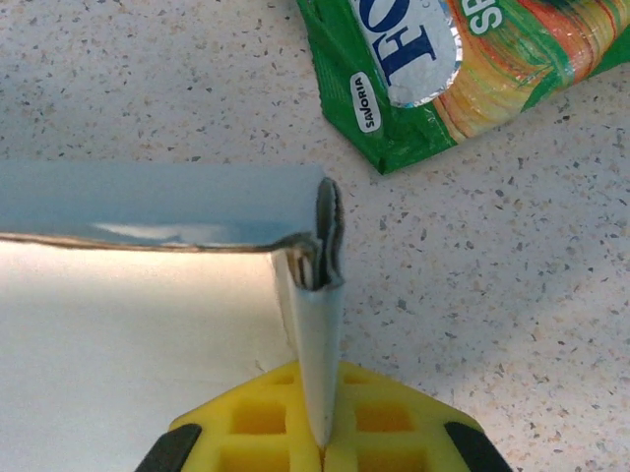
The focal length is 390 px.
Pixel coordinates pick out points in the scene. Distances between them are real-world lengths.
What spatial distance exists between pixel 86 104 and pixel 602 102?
0.712ft

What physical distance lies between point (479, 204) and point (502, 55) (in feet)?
0.174

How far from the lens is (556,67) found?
13.0cm

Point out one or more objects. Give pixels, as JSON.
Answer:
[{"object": "upright folded side wall", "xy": [320, 334]}]

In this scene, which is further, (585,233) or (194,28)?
(194,28)

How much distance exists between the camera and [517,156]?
154mm

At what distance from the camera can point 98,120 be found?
0.163m

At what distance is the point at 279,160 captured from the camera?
0.516ft

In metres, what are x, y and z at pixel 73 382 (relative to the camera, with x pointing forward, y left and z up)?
(0.139, 0.089, -0.052)

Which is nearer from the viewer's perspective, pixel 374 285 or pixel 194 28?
pixel 374 285

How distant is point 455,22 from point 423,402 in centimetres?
12.8

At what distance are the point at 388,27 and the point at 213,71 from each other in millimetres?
75

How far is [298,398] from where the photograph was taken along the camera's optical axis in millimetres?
72

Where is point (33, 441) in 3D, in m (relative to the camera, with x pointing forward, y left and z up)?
(0.141, 0.104, -0.074)

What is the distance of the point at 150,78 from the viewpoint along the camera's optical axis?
0.544 feet

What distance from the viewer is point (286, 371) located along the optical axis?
0.274 feet

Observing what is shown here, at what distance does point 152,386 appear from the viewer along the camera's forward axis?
0.139m
